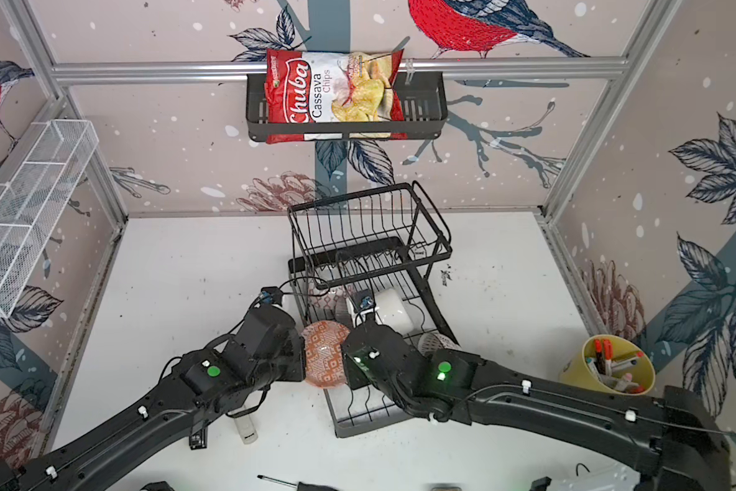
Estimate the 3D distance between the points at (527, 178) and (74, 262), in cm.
121.0
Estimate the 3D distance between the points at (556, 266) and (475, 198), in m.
0.27
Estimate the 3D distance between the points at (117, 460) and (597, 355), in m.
0.82
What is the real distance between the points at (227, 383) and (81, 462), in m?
0.17
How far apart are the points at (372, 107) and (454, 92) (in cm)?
23.9
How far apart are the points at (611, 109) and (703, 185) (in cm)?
29.8
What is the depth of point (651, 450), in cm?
42.2
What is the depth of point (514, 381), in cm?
51.6
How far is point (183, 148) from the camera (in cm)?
112.8
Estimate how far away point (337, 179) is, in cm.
120.3
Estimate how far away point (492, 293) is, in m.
1.07
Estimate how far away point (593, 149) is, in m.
1.09
